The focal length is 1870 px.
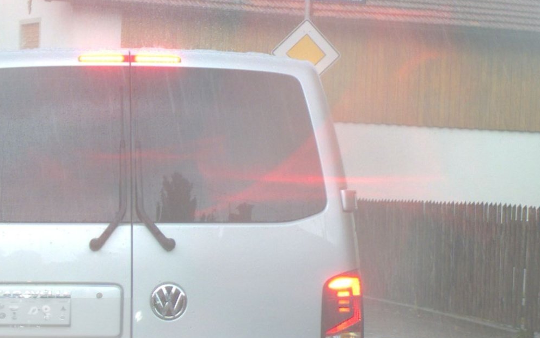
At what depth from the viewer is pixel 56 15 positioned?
39.4 meters

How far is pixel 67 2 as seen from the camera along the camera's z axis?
38.9 metres

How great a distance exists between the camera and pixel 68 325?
665cm

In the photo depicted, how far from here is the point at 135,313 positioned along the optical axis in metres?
6.60

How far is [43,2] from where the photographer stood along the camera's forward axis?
39998 mm

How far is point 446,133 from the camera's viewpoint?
41399 millimetres

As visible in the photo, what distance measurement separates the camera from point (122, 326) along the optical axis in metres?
6.70
